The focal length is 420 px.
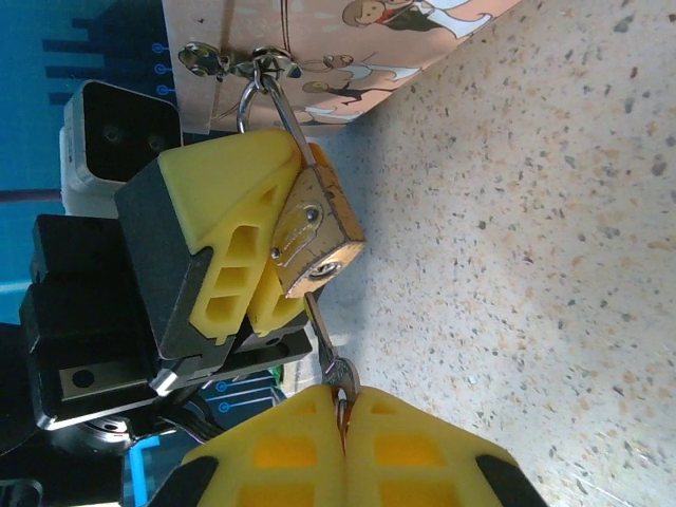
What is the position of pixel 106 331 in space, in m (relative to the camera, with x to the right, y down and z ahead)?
(-0.077, 0.024, 0.135)

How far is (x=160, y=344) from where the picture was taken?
118 mm

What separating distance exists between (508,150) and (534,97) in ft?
0.059

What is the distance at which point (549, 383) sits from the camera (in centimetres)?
12.7

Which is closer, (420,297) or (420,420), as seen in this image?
(420,420)

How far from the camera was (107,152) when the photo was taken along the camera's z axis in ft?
0.535

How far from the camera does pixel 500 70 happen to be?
133 millimetres

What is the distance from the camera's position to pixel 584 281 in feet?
0.368

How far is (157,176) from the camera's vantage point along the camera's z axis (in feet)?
0.384

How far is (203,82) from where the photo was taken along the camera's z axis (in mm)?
149

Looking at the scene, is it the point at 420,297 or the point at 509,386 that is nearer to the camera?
the point at 509,386

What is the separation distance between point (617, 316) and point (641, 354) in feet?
0.033

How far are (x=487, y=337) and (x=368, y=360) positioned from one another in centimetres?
13.0

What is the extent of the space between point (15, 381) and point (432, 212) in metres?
0.188

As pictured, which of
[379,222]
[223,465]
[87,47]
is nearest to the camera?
[223,465]

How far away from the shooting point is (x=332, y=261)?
0.108m

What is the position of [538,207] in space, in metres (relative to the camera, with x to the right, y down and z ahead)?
(0.060, -0.015, 0.124)

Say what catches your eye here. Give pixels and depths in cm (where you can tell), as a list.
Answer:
- padlock (317,238): 10.7 cm
- key (325,333)
